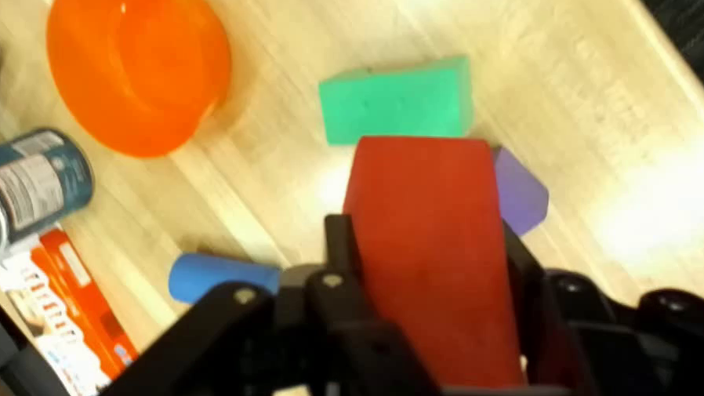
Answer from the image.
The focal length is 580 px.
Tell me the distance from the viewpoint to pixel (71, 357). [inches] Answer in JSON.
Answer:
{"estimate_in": 19.9}
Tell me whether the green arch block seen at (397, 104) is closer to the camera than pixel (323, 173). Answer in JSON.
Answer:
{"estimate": true}
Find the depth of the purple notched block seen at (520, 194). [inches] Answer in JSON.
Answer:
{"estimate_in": 11.4}
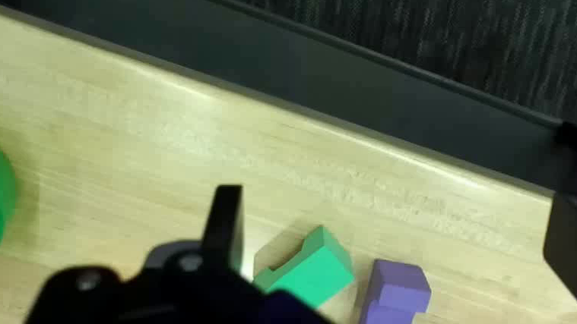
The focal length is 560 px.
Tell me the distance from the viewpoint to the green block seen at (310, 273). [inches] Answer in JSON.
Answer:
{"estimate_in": 16.3}
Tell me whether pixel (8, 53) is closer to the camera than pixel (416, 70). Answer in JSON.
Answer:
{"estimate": true}
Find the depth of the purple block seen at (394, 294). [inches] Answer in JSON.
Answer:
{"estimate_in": 16.4}
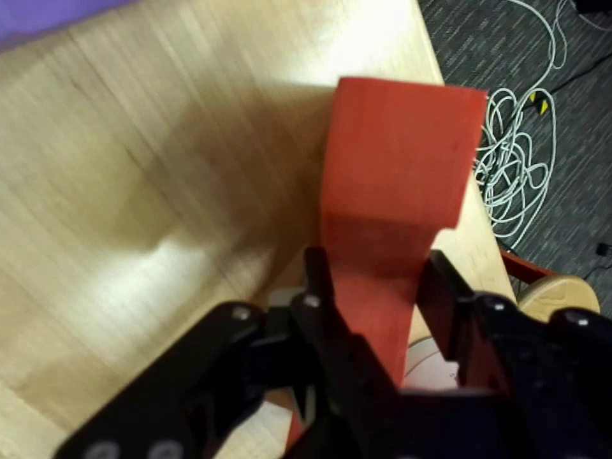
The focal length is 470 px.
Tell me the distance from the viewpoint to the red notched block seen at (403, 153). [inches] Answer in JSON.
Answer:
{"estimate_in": 5.2}
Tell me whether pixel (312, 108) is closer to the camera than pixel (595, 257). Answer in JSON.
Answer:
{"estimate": true}
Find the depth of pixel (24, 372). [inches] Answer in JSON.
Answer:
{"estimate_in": 6.1}
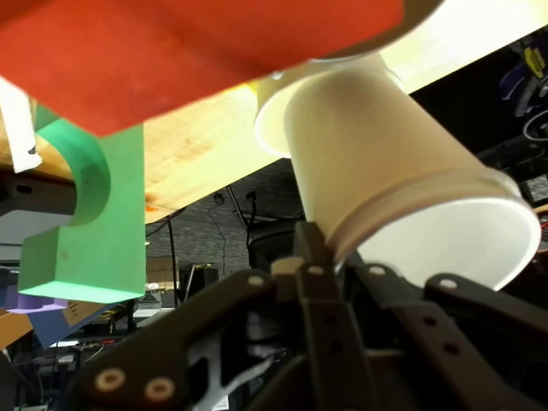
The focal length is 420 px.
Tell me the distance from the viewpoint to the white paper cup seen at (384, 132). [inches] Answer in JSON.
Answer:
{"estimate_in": 6.2}
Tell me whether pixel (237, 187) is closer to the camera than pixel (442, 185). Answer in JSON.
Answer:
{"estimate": false}
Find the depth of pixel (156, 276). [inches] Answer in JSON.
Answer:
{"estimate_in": 176.9}
